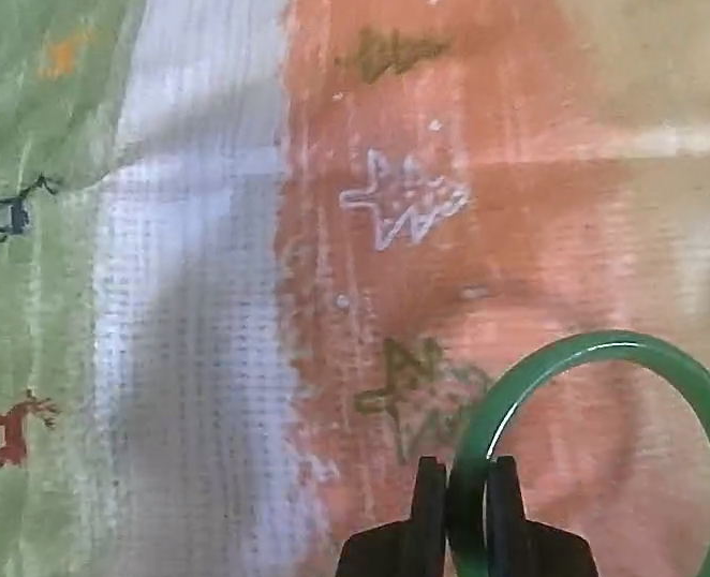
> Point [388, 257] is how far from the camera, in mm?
211 mm
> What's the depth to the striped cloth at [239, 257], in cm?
21.4 cm
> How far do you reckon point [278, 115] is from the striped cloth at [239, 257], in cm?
5.8 cm
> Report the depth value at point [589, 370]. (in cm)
19.2 cm
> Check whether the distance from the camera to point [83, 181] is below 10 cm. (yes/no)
No
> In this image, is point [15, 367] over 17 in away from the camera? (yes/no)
No
